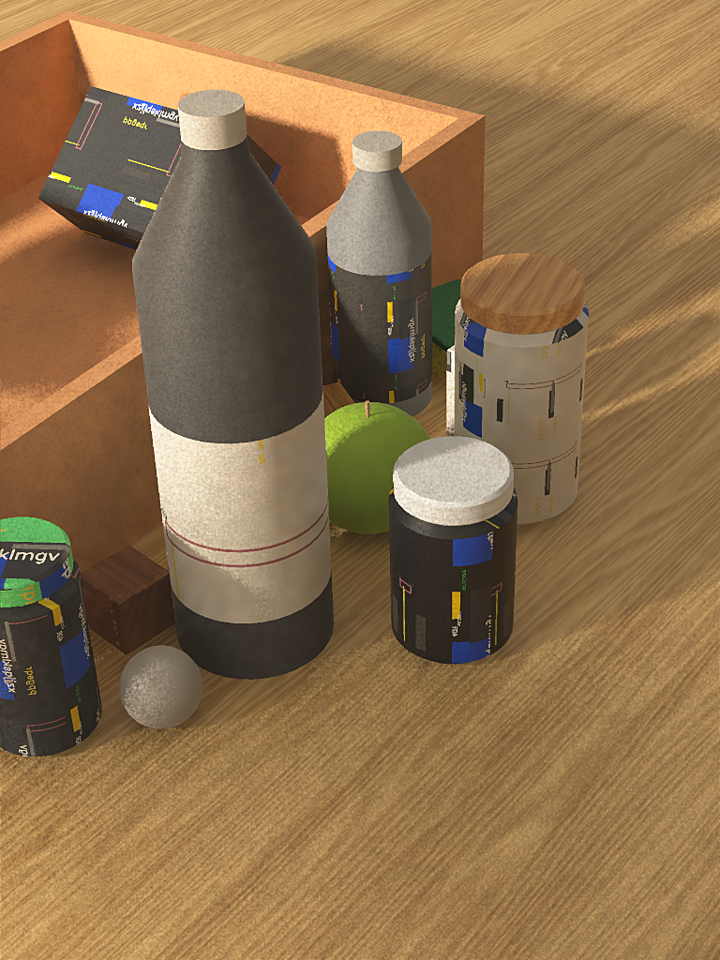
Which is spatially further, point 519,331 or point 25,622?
point 519,331

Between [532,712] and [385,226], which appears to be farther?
[385,226]

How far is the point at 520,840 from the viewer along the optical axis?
80.4cm

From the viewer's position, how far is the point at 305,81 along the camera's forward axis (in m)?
1.25

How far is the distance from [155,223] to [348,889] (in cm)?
32.3

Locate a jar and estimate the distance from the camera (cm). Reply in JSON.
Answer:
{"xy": [524, 373], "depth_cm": 93.1}

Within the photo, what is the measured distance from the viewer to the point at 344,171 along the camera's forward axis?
1273 mm

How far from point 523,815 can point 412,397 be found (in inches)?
13.83

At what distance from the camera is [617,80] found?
153.0 cm

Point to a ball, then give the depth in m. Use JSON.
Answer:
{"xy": [160, 687], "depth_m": 0.844}

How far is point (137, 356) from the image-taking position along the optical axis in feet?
3.09

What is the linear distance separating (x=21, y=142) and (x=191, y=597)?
61.7 centimetres

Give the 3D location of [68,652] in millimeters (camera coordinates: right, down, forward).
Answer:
(-143, 85, 822)

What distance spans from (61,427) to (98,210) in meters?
0.36

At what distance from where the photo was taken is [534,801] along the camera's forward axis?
32.43 inches

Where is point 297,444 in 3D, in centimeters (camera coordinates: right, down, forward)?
(-3.1, -1.7, 82.4)

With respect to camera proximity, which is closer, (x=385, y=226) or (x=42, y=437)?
(x=42, y=437)

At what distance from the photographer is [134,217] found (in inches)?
47.69

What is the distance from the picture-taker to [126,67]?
53.20 inches
